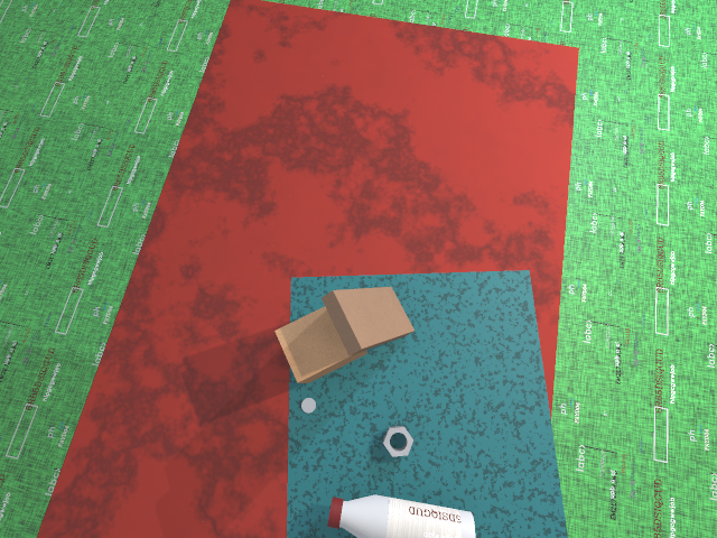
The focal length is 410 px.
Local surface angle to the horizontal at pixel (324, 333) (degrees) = 0
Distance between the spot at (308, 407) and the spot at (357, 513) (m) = 0.132
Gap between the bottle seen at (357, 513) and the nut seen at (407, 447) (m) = 0.043
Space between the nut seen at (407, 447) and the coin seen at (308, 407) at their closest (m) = 0.093
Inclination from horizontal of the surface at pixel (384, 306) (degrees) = 59
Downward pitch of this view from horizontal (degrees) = 74
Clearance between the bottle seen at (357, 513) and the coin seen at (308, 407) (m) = 0.098
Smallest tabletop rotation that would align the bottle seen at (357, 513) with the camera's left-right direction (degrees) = 9
